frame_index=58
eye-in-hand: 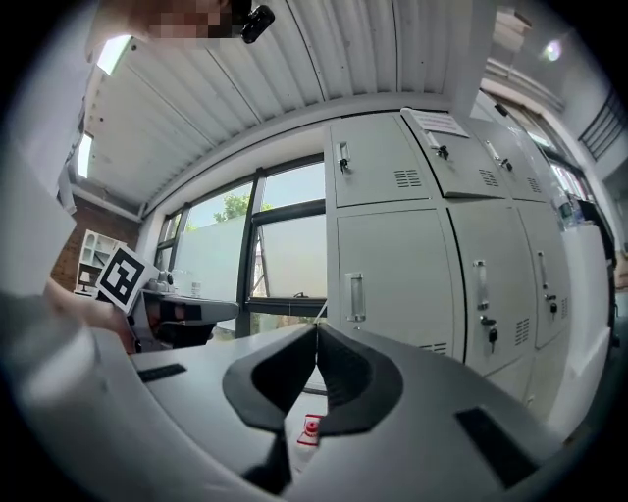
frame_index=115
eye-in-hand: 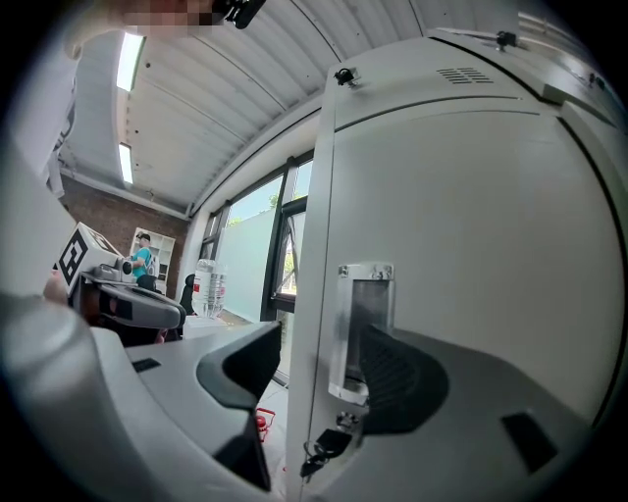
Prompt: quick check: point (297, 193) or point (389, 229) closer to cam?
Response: point (389, 229)

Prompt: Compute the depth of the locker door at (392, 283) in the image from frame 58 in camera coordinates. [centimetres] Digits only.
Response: 30.0

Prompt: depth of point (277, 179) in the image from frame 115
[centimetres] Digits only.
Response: 170.5

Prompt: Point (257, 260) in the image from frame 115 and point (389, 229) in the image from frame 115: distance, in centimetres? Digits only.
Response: 158.7

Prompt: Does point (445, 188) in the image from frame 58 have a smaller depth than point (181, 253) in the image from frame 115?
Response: Yes.

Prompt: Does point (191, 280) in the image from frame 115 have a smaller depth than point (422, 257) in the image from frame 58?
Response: No.

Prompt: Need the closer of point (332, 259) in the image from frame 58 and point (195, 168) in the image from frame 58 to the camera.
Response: point (332, 259) in the image from frame 58

